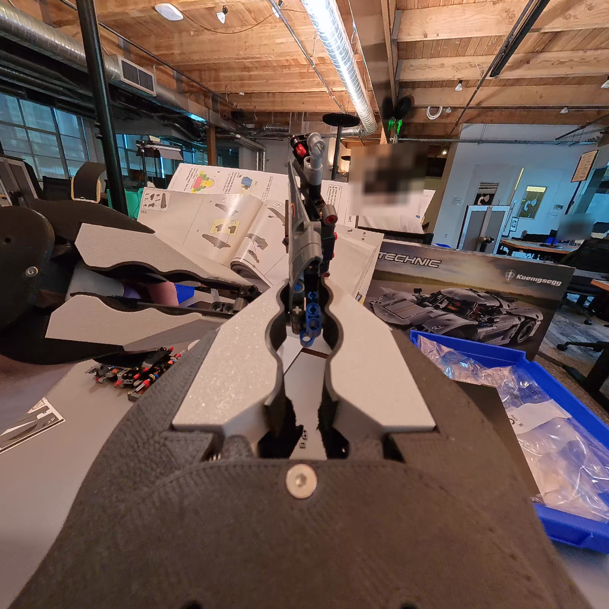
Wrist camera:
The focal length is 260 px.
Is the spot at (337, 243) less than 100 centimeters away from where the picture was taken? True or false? true
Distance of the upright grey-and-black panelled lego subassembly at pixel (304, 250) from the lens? 11.3 centimeters
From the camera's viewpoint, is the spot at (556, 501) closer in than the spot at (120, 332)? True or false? false
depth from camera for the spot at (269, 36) 387.3 centimeters
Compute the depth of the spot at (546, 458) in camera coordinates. 33.5 centimeters
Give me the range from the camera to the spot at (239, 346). 8.6 centimeters
